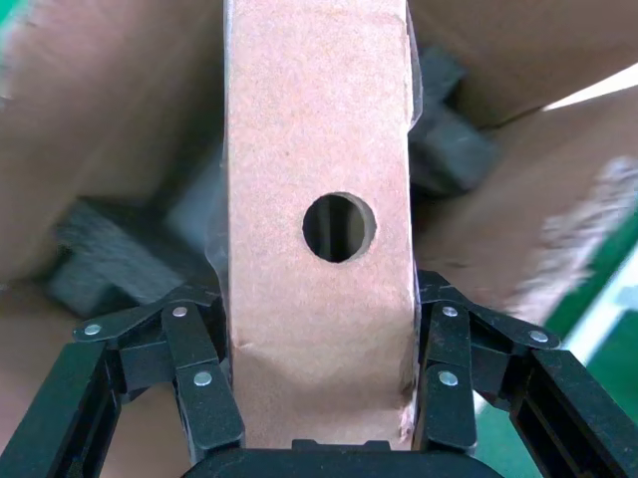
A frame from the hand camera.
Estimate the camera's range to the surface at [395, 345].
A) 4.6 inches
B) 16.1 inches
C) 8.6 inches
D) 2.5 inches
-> A
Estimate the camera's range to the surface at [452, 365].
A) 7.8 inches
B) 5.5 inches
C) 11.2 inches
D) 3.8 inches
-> D
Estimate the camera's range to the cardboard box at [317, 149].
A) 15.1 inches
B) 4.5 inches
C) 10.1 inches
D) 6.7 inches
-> B
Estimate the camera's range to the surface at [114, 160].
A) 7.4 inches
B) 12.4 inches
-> B
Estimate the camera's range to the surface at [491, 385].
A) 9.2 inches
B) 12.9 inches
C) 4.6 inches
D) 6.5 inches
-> C
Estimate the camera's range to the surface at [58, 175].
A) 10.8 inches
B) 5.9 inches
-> A
